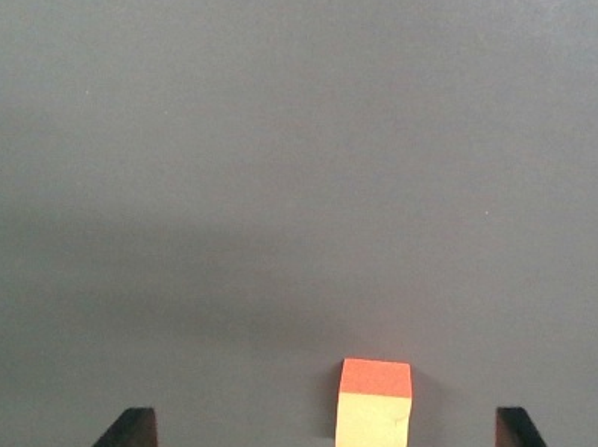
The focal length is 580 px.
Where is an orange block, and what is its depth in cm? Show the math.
Location: (373, 411)
Endpoints: (337, 407), (408, 414)
Size in pixels = √((408 - 337)² + (414 - 407)²) = 71 px
Physical size ≈ 5.9 cm
Distance from the camera = focal length × physical size / size in pixels = 580 × 5.9 / 71 = 48.2 cm
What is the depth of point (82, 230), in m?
0.517
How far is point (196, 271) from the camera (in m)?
0.519
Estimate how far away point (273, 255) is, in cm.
51.1
